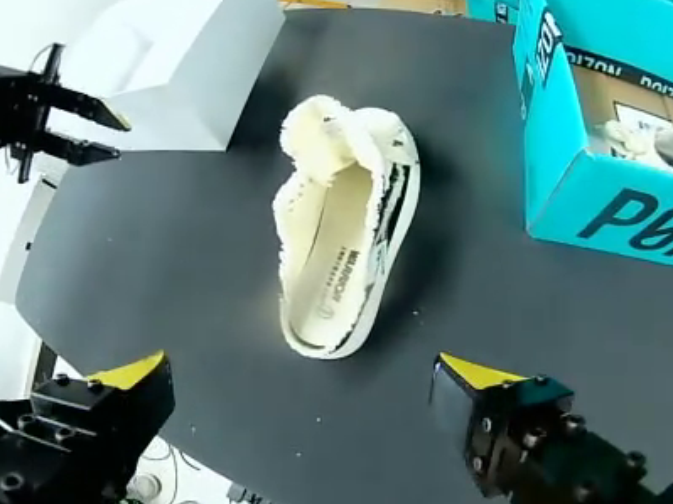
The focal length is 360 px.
From where the picture was taken, point (x=511, y=26) is about 16 in away.
In this image, the depth of the shoe at (x=346, y=233) is roughly 13 in.
distance from point (x=183, y=255) to the shoe at (x=346, y=233) is roughly 8 in
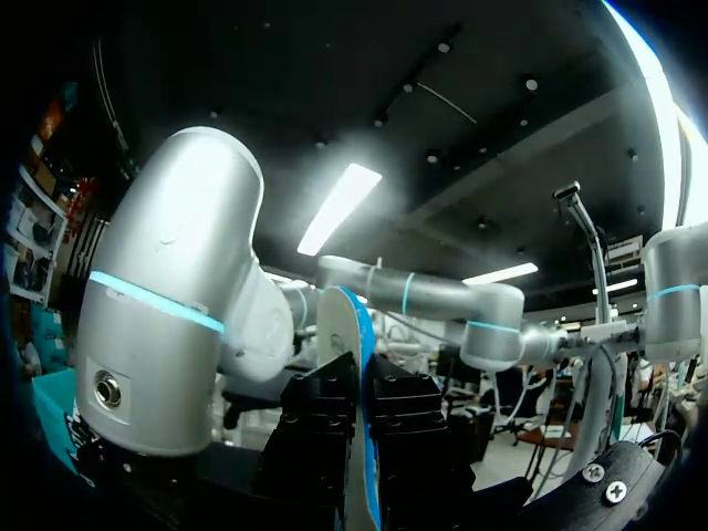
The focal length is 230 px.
From where the picture was taken, point (x=413, y=85) is about 51 in away.
In this image, the depth of point (x=381, y=233) is roughly 131 in.
distance from point (x=222, y=113) to point (x=413, y=85) is roughly 69 in
